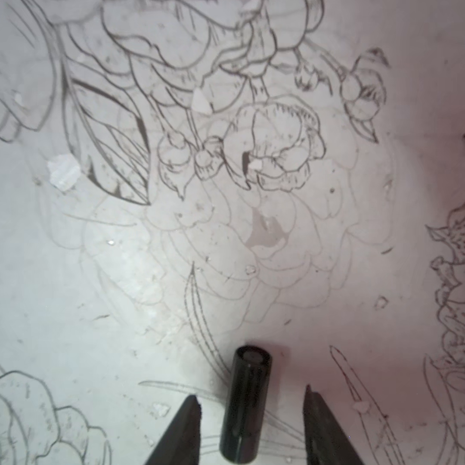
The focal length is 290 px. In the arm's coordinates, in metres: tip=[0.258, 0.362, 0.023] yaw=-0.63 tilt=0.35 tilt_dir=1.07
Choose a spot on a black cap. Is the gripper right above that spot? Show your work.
Black cap: at (244, 404)
Going straight down, the gripper lands at: (253, 409)
Gap right in the image: about -0.003 m
Gap up in the image: about 0.002 m
Image right, in the arm's axes = (cos(yaw), sin(yaw)) = (cos(-0.63), sin(-0.63)) = (0.808, -0.589)
Image up, in the arm's axes = (-sin(yaw), cos(yaw)) = (0.589, 0.808)
Move = gap right * image right + gap up * image up = -0.003 * (0.808, -0.589) + 0.002 * (0.589, 0.808) = (-0.001, 0.003) m
Goal = tip + move = (0.258, 0.362) + (-0.001, 0.003) = (0.257, 0.365) m
Length of the move = sqrt((-0.001)^2 + 0.003^2) = 0.003 m
Lined up (within 0.02 m)? 0.003 < 0.02, so yes
